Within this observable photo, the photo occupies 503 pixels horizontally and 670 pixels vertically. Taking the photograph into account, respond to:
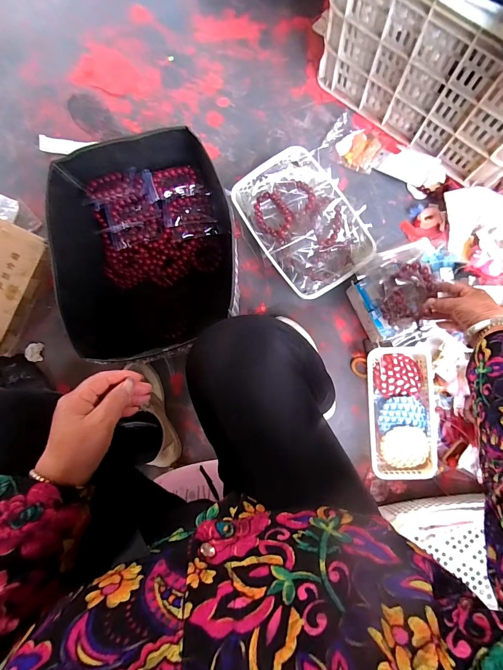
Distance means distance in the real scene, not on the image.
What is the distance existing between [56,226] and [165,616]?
0.677m

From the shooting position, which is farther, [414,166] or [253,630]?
[414,166]

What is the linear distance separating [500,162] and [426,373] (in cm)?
45.4

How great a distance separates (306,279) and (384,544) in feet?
1.784

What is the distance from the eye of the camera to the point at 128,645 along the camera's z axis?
17.9 cm

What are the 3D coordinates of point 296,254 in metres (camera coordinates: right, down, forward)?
(0.090, -0.160, 0.662)

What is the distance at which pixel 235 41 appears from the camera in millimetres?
847

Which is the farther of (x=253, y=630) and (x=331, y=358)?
(x=331, y=358)

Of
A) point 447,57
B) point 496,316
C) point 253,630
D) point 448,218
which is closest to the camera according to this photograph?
point 253,630

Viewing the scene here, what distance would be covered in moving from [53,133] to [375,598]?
1.105m

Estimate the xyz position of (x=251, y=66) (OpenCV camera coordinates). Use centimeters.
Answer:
(-0.1, -67.7, 84.3)

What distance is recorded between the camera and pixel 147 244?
2.515ft

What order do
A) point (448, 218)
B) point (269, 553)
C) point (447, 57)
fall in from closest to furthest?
point (269, 553) < point (447, 57) < point (448, 218)

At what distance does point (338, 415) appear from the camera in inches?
29.79

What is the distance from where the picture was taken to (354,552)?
21.6 centimetres

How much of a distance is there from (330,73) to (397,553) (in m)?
0.947

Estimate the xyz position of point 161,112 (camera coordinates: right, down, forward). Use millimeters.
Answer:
(-227, -563, 845)

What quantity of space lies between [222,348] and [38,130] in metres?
0.898

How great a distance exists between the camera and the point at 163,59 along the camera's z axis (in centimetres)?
84.8

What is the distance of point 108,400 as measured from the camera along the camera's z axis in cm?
33.6

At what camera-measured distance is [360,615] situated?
0.174m

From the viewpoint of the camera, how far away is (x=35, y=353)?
810 millimetres

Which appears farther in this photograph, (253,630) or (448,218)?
(448,218)
